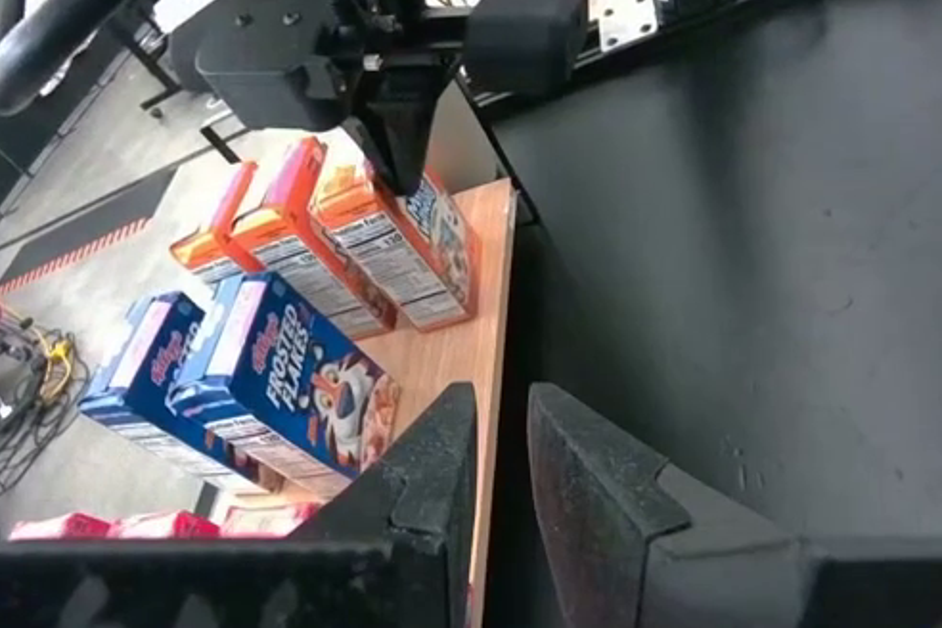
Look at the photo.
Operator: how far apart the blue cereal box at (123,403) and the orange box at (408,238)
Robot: approx. 16.9 cm
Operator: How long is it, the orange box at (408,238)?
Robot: approx. 12.7 cm
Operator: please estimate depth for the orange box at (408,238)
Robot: approx. 34.2 cm
